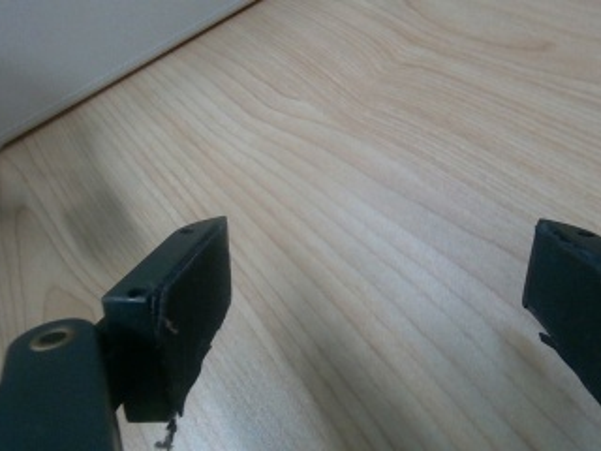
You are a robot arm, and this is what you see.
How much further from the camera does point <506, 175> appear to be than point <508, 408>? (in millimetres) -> 40
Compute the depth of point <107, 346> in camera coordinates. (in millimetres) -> 67
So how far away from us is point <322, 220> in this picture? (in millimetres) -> 149
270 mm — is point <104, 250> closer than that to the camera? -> Yes.
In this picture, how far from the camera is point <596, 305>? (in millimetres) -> 68
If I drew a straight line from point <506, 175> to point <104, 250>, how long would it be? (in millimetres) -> 156
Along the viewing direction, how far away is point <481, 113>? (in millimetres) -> 159
